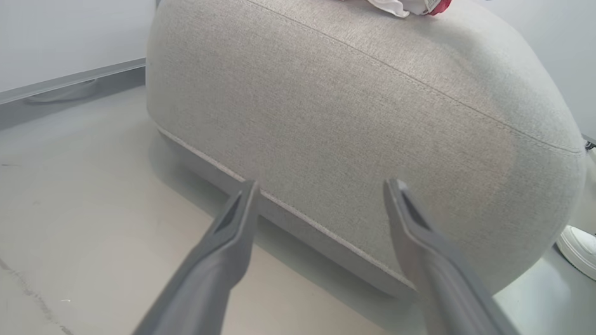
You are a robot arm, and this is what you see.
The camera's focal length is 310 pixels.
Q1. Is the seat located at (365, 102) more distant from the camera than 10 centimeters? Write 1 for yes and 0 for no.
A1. 1

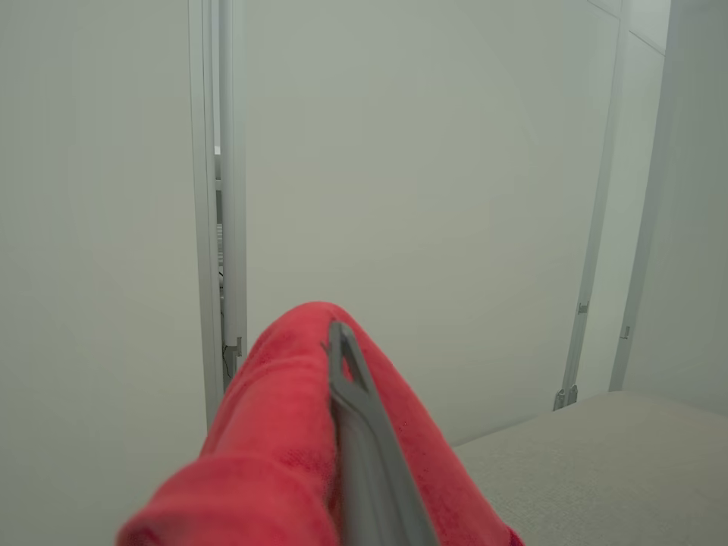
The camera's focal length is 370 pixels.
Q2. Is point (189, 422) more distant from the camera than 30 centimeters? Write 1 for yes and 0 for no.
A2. 1

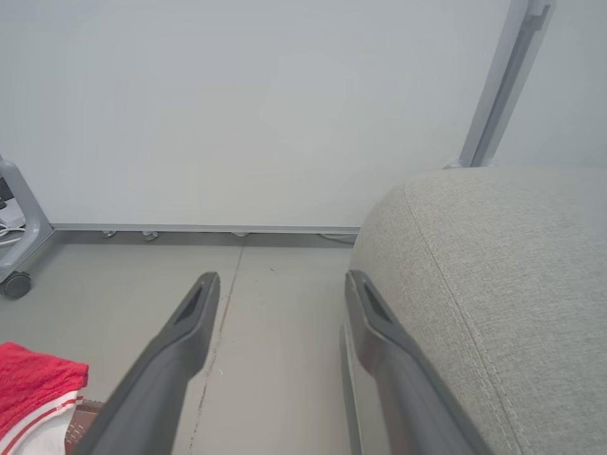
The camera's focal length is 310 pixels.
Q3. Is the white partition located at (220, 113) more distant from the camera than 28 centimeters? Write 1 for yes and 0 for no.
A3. 1

